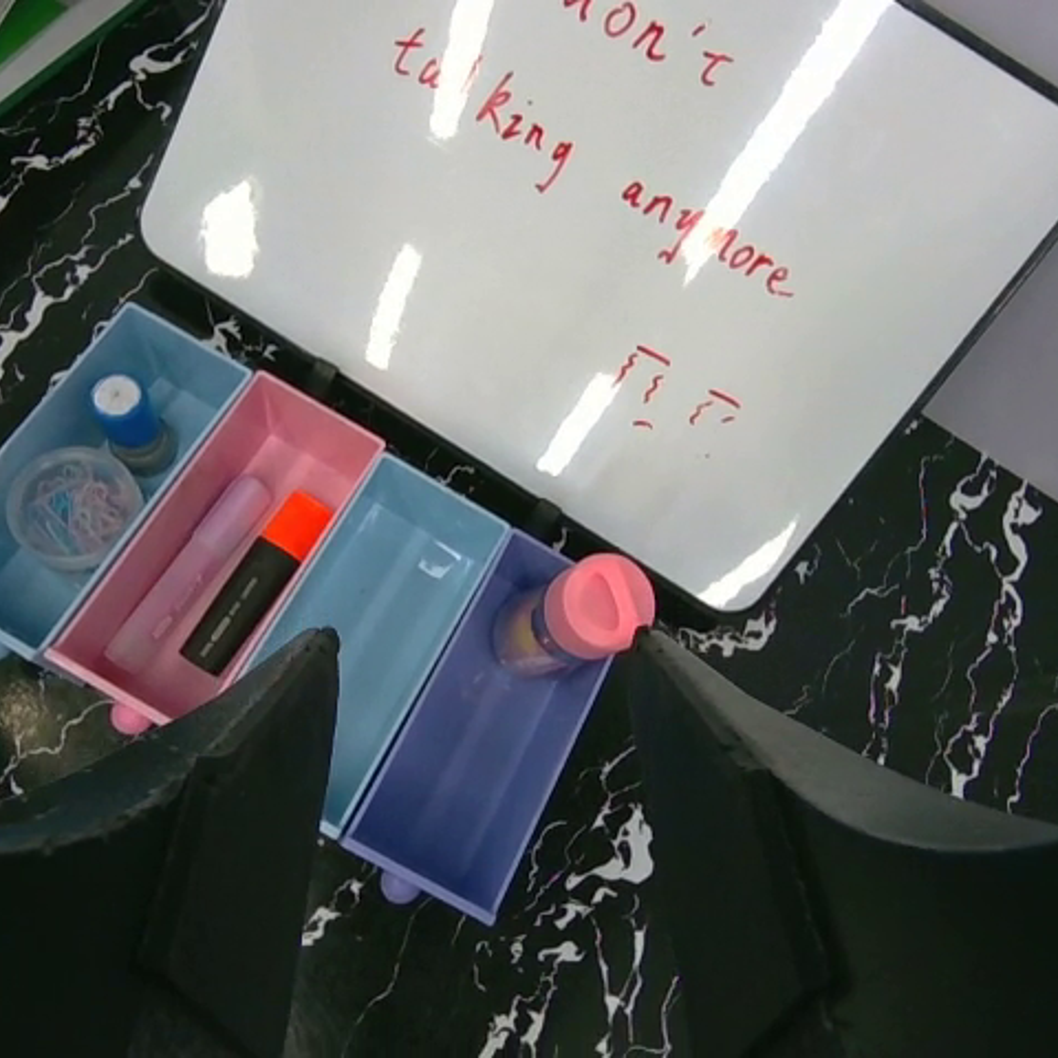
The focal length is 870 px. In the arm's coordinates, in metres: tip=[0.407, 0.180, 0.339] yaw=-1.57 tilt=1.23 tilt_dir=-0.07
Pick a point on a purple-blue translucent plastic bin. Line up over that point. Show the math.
Purple-blue translucent plastic bin: at (450, 810)
Going straight down, the gripper lands at: (375, 774)
Error right in the image ≈ 0.044 m
Error up in the image ≈ -0.012 m
Image right, in the arm's axes = (cos(yaw), sin(yaw)) = (cos(-1.57), sin(-1.57)) = (0.001, -1.000)
Image up, in the arm's axes = (-sin(yaw), cos(yaw)) = (1.000, 0.001)
Move = error right × image right + error up × image up = 0.044 × (0.001, -1.000) + (-0.012) × (1.000, 0.001) = (-0.012, -0.044) m
Target = tip + move = (0.407, 0.180) + (-0.012, -0.044) = (0.395, 0.136) m
Length of the move = √((-0.012)² + (-0.044)²) = 0.046 m
Lined up before the move (within 0.02 m)? 0.046 ≥ 0.02, so no
